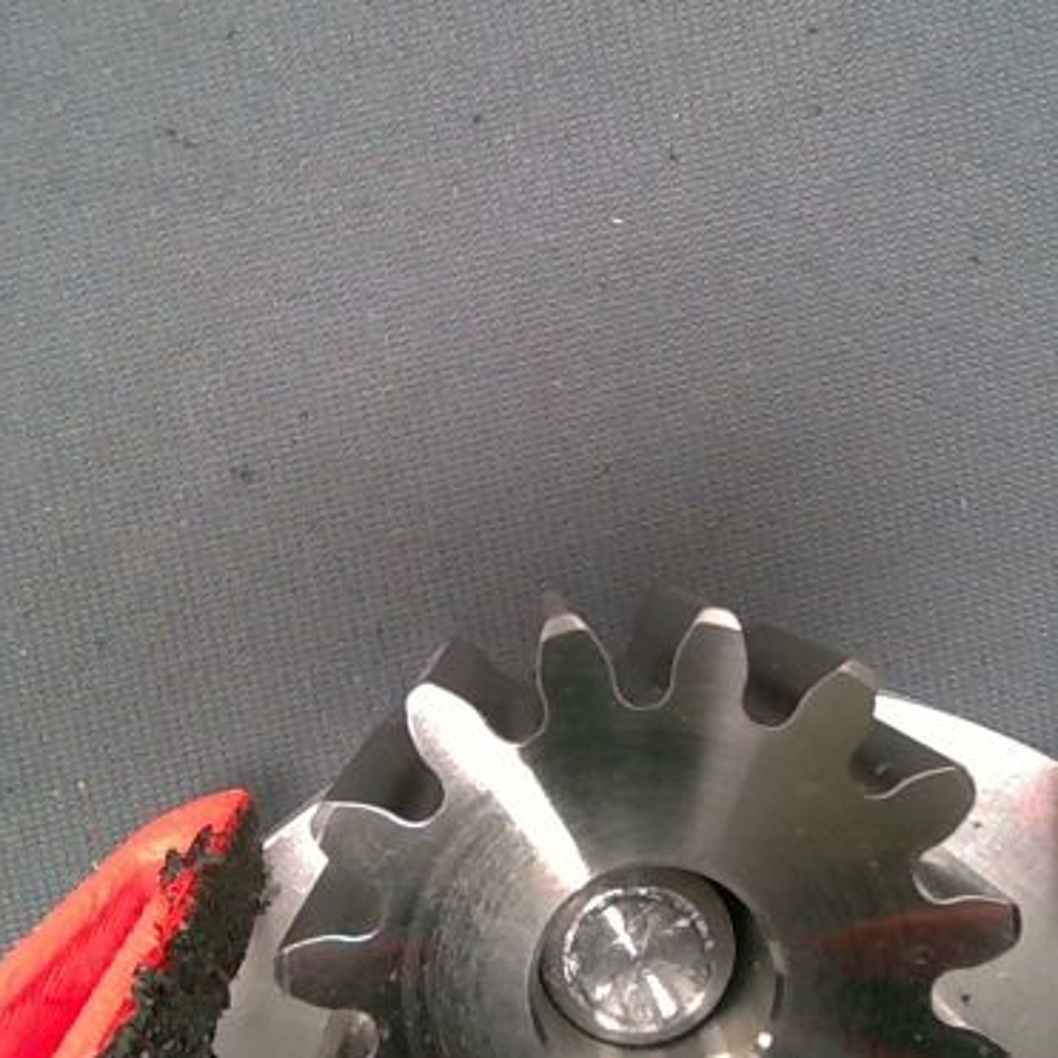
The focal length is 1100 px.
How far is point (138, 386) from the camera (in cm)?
10.8
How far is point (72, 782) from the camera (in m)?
0.108
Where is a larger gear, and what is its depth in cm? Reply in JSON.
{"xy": [640, 965], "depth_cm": 7.8}
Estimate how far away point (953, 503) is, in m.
0.111
